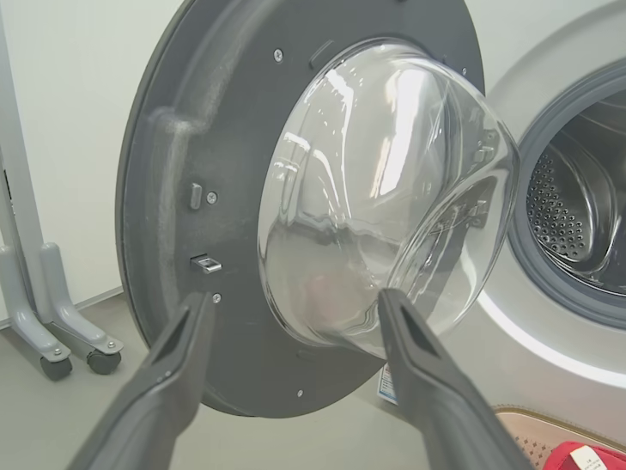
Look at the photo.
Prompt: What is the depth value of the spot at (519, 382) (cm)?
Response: I'd say 60.5 centimetres.

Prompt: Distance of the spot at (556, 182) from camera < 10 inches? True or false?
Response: False

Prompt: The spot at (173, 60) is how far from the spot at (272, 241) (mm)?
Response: Around 133 millimetres, point to point.

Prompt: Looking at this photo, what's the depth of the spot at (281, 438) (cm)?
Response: That's 58.5 centimetres.

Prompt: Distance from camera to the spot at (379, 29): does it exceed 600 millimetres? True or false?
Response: False

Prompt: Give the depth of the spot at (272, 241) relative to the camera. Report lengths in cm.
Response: Around 30.1 centimetres.

